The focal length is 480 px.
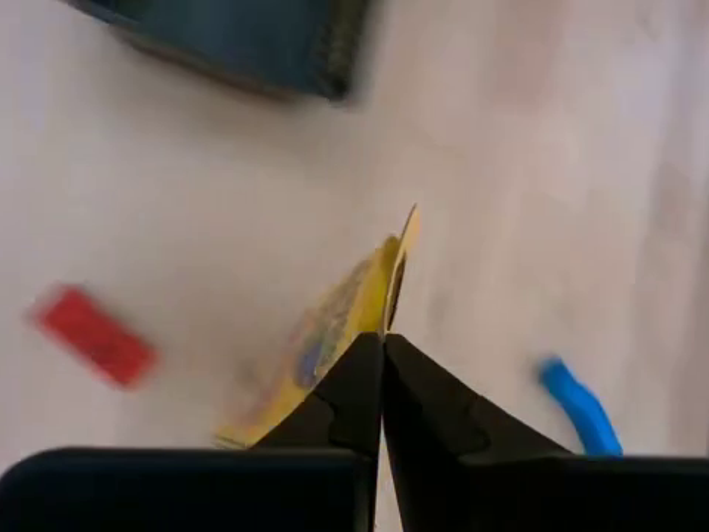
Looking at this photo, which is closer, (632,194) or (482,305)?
(482,305)

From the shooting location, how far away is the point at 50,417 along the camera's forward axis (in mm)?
200

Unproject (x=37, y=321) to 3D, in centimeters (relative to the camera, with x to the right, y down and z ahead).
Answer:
(-13.8, 2.4, 20.0)

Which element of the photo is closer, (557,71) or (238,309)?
(238,309)

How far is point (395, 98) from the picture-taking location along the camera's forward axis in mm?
262

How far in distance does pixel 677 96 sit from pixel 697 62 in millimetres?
33

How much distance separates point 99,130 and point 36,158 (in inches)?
1.15

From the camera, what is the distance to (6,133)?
19.8 centimetres

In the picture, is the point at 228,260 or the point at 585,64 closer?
the point at 228,260

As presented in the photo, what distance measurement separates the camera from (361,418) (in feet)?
0.217

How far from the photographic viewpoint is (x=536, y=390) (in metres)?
0.287

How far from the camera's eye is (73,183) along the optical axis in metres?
0.207

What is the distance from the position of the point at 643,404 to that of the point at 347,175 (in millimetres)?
244

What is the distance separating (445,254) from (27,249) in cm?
20.4

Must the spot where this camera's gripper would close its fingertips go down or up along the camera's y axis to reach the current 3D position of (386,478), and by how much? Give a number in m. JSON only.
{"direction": "down", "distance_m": 0.092}

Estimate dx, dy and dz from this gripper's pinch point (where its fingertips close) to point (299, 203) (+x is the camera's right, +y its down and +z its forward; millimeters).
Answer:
(-33, -52, 132)

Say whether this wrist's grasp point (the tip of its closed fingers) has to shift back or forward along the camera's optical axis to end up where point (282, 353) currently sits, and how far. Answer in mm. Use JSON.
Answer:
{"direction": "forward", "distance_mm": 127}

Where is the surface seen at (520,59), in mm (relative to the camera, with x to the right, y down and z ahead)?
(99, -124, 291)

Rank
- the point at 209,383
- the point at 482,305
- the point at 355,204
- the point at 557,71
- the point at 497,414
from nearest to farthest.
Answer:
the point at 497,414 < the point at 209,383 < the point at 355,204 < the point at 482,305 < the point at 557,71

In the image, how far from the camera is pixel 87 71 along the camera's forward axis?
0.690ft

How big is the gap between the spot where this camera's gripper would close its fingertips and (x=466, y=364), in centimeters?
17.5

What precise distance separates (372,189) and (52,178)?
0.499ft

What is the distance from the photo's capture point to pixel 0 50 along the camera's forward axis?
199 millimetres

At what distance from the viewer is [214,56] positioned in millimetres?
179

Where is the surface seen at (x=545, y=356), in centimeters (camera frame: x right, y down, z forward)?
(11.4, 5.4, 29.0)

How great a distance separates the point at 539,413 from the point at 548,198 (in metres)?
0.129

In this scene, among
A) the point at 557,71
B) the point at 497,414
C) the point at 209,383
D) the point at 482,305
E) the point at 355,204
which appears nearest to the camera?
the point at 497,414
